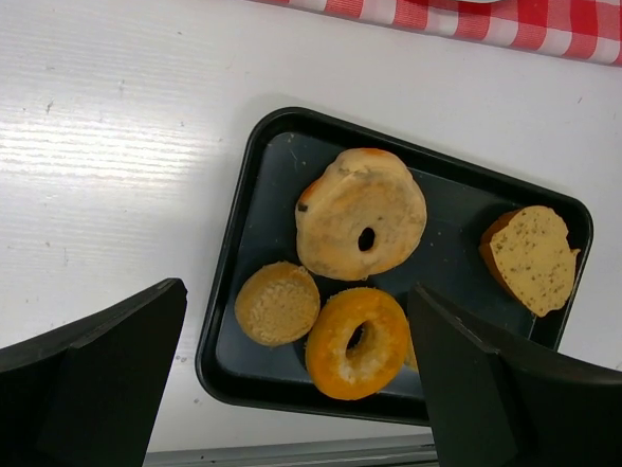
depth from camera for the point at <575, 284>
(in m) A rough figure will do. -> Around 0.40 metres.
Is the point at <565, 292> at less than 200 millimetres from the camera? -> no
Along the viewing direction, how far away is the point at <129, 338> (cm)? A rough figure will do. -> Roughly 10 centimetres from the viewpoint.
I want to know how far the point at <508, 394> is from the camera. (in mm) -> It's about 76 millimetres away.
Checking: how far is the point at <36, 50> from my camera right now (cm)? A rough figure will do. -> I'd say 29 centimetres.
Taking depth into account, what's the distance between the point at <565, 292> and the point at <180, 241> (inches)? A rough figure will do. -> They're about 14 inches apart.
